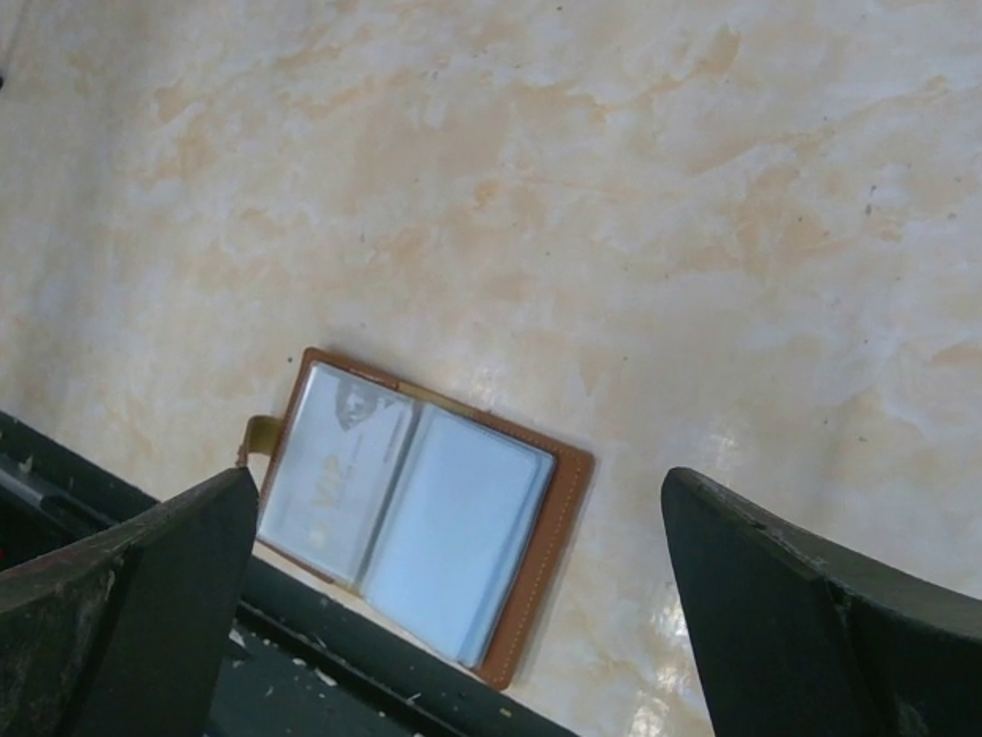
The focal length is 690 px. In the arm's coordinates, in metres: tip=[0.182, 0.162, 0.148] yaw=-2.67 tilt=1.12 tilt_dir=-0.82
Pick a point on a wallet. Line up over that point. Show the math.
Wallet: at (423, 497)
Where the gripper would land: (637, 490)
Gap right in the image ≈ -0.094 m
Gap up in the image ≈ -0.002 m
Image right, in the arm's axes = (cos(yaw), sin(yaw)) = (cos(-2.67), sin(-2.67)) = (-0.891, -0.454)
Image up, in the arm's axes = (-sin(yaw), cos(yaw)) = (0.454, -0.891)
Move = gap right · image right + gap up · image up = -0.094 · (-0.891, -0.454) + (-0.002) · (0.454, -0.891) = (0.083, 0.044) m
New position = tip + move = (0.182, 0.162) + (0.083, 0.044) = (0.265, 0.206) m
Distance to move = √(0.083² + 0.044²) = 0.094 m
Lined up before the move (within 0.02 m)? 0.094 ≥ 0.02, so no
